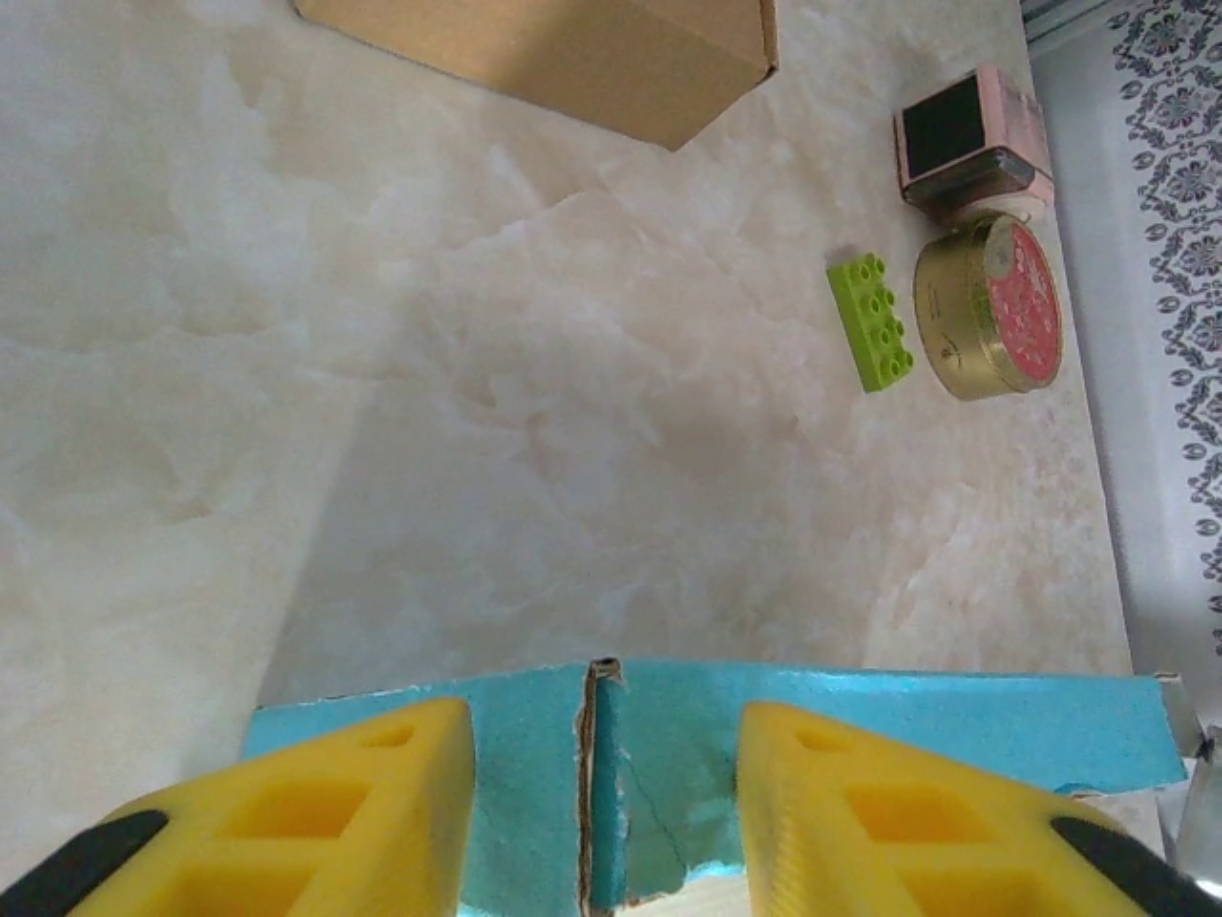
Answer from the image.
Q1. Using the brown cardboard box located at 642,67 as the baseline, is the gold tin located at 982,287 closer to the camera or farther from it?
A: farther
B: closer
A1. A

Q2. To reach the brown cardboard box located at 642,67, which vertical direction in the picture must the green brick located at 863,297 travel?
A: up
B: down
A2. A

Q3. The brown cardboard box located at 642,67 remains still. In the picture, must the gold tin located at 982,287 travel down or up to get to it?
A: down
B: up
A3. B

Q4. Compared to the gold tin located at 982,287, does the brown cardboard box located at 642,67 lie to the left or the right in this wrist-camera image?
A: right
B: left
A4. B

Q5. Pick the brown cardboard box located at 642,67 as your reference: is the green brick located at 863,297 to the left or to the right in the frame?
A: right
B: left
A5. A

